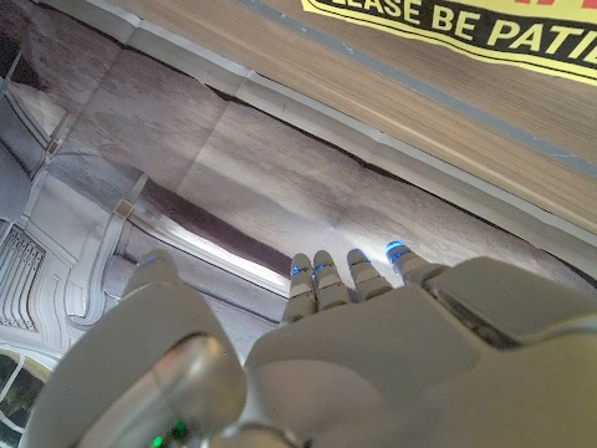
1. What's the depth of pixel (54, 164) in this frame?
44.8 cm
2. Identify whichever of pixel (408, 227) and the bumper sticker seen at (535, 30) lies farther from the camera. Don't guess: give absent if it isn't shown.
Pixel (408, 227)
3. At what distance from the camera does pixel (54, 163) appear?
44.9 cm
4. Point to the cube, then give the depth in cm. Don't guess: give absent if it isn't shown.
absent
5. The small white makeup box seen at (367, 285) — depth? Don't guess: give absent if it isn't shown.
absent
